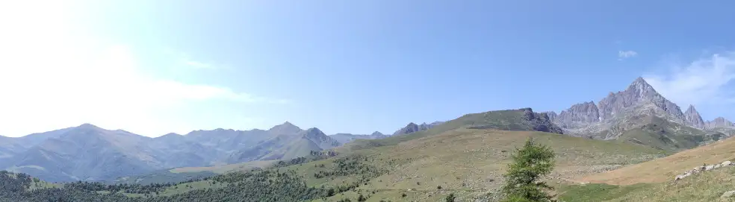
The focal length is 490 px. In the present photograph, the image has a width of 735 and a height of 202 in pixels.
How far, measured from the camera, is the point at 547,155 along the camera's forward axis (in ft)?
154

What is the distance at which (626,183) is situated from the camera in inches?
2670

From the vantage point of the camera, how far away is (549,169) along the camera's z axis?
4550 centimetres

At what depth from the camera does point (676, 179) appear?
54371mm

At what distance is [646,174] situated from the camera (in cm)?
7294

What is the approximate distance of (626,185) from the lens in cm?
6657

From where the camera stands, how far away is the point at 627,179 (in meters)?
71.8

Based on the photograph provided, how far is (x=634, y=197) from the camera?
152ft
